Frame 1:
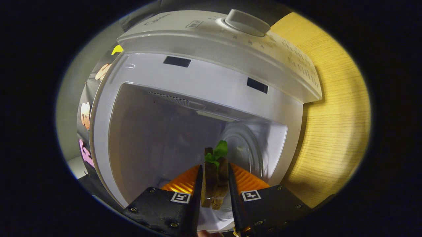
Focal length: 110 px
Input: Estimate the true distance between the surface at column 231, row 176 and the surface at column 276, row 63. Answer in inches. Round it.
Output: 5
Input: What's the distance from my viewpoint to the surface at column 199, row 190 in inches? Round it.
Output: 3
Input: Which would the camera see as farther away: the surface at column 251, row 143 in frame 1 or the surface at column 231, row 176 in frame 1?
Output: surface at column 251, row 143 in frame 1
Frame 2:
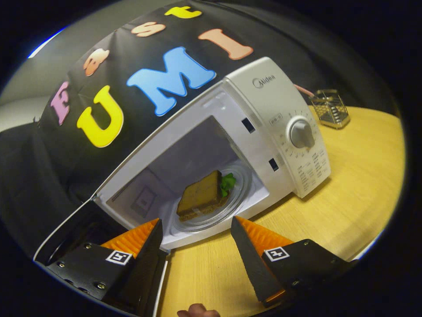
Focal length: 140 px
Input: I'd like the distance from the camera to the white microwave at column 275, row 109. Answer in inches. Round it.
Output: 6
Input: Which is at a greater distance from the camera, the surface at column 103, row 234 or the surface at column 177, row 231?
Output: surface at column 177, row 231
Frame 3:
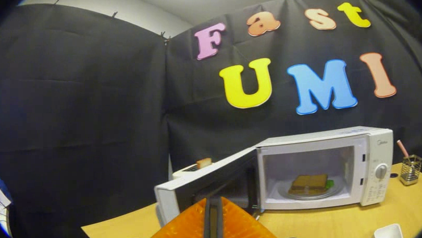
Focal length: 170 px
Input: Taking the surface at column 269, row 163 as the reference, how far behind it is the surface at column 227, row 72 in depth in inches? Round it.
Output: 21
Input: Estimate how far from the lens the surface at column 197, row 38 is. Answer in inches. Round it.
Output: 46
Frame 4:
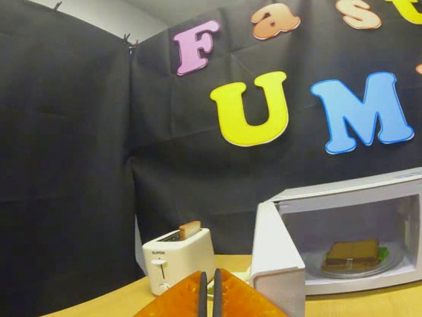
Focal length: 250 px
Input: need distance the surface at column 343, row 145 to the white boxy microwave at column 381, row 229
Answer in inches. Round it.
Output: 14
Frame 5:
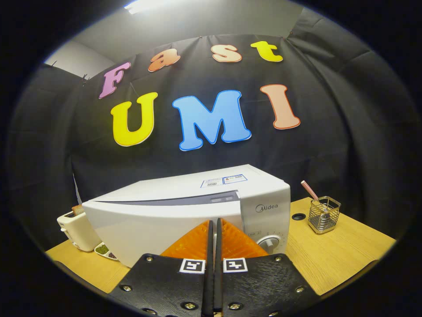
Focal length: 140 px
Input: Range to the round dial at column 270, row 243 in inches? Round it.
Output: 7
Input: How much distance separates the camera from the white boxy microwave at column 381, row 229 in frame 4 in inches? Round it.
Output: 19
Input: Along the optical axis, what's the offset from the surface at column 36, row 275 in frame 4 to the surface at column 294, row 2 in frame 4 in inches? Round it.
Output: 11
